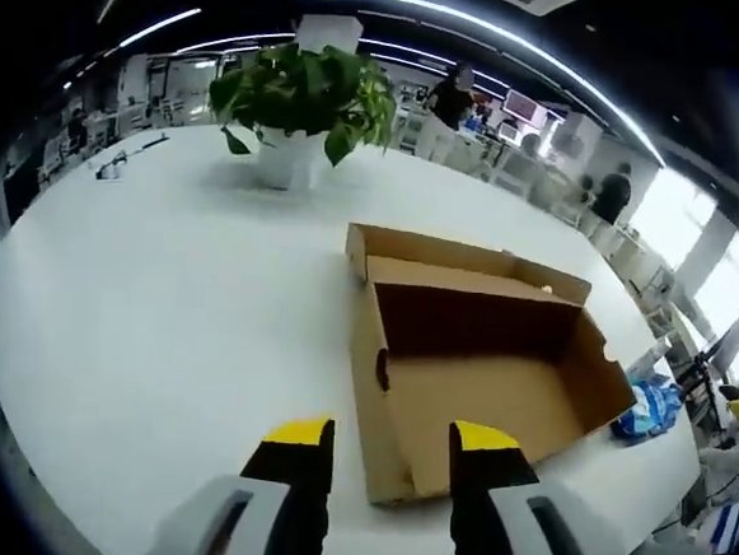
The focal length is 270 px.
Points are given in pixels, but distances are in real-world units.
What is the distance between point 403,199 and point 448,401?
45.5 cm

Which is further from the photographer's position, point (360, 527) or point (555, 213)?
point (555, 213)

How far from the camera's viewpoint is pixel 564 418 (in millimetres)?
231

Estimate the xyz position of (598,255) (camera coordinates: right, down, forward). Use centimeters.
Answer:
(95.9, -11.8, 82.3)

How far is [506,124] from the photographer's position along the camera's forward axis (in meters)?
2.59

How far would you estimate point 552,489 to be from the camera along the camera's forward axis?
0.04 meters

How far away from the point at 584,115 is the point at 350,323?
19.909 feet

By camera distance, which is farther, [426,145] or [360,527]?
[426,145]

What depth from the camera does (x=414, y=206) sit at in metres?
0.56

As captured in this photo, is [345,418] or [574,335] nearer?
[345,418]

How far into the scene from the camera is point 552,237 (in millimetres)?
726

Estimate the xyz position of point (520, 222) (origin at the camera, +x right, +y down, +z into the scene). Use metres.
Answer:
(0.458, -0.178, 0.714)

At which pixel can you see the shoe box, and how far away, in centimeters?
(482, 363), 27.6 centimeters

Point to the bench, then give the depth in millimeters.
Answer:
(164,298), 245 millimeters

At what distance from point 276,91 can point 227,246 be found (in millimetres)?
242

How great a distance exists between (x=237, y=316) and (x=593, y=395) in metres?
0.43

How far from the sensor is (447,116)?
2.20 meters

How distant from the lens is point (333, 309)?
0.969ft

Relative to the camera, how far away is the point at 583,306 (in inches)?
10.76
